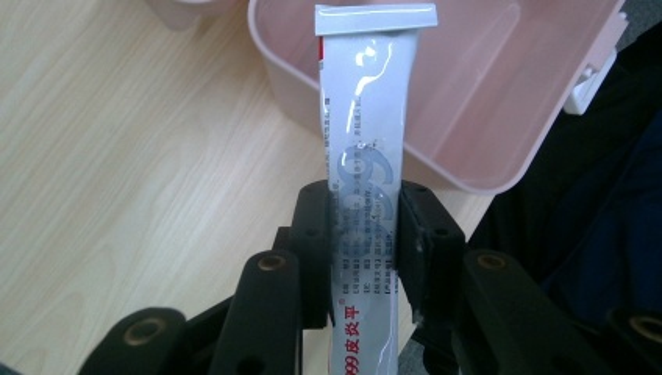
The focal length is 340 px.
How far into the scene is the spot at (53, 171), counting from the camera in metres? 0.263 m
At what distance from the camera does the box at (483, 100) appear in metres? 0.286 m
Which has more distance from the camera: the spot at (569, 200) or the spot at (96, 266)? the spot at (569, 200)
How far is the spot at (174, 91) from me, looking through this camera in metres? 0.272 m
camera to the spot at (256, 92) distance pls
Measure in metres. 0.280 m
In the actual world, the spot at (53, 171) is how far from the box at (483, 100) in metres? 0.352 m
